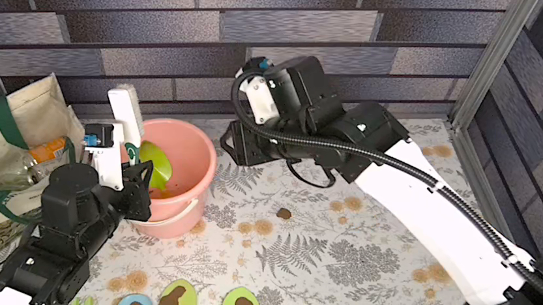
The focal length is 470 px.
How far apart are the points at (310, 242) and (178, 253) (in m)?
0.280
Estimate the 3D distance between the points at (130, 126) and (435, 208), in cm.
41.6
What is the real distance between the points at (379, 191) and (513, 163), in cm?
75.2
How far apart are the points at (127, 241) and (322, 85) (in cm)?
60.9
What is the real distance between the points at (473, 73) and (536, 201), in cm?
34.8
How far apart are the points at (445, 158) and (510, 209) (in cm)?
17.9
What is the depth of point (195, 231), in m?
1.013
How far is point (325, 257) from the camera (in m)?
0.984
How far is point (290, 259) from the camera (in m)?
0.976
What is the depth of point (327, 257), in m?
0.984
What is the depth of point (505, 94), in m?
1.097
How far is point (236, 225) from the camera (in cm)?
103.4
